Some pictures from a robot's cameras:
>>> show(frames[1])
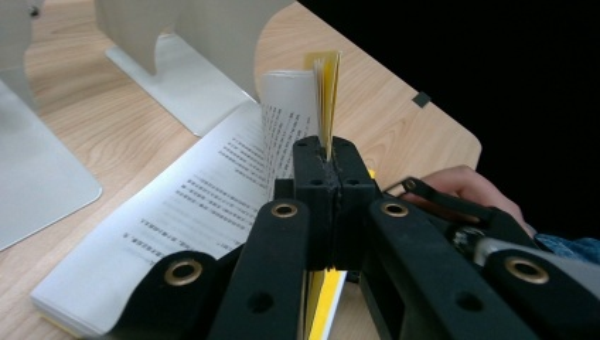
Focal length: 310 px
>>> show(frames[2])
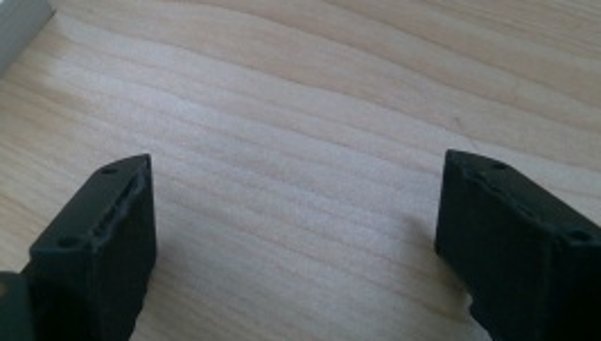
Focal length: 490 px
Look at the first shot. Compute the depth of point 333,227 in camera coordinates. 3.5 inches.
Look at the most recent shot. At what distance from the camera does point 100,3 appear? 5.4 inches.
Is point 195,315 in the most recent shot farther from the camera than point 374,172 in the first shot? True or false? False.
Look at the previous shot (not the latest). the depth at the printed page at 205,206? 9.3 inches.
